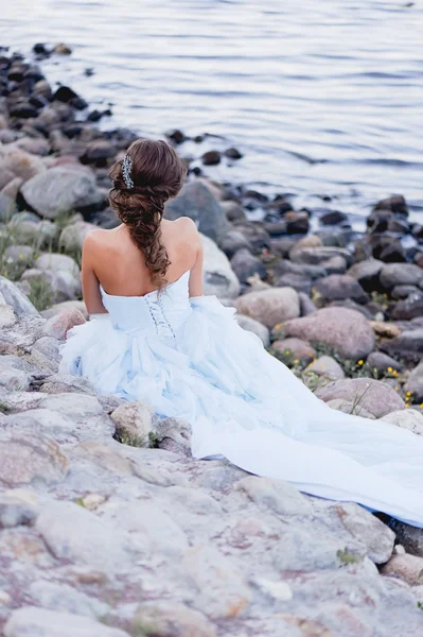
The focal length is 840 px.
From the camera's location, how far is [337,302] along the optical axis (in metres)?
9.11

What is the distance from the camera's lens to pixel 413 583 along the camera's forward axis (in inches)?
116

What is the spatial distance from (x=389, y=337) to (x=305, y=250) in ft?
7.79

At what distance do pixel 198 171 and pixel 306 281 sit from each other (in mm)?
4839

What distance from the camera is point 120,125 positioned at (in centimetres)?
1619

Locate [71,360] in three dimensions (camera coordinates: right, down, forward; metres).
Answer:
(-0.74, 0.22, 4.40)

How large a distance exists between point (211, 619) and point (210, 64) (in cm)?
1988

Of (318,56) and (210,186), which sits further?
(318,56)

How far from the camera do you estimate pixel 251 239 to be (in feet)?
35.6

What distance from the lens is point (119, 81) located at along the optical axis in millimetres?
19672

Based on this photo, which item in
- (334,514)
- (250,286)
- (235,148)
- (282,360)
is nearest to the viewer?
(334,514)

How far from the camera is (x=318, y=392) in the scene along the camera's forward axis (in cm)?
579

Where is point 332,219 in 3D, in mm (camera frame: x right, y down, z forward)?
(1721, -1411, 11922)

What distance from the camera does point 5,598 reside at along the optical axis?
2170mm

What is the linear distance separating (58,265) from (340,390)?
3645 millimetres

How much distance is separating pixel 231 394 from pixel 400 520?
1.17 meters

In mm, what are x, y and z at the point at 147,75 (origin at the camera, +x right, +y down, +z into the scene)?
(-1531, -5831, 20156)

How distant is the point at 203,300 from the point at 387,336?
4.32 m

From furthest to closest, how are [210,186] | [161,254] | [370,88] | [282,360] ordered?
[370,88] → [210,186] → [282,360] → [161,254]

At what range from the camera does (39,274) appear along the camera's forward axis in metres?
7.54

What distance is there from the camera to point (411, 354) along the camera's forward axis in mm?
8062

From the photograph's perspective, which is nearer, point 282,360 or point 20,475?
point 20,475

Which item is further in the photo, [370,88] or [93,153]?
[370,88]
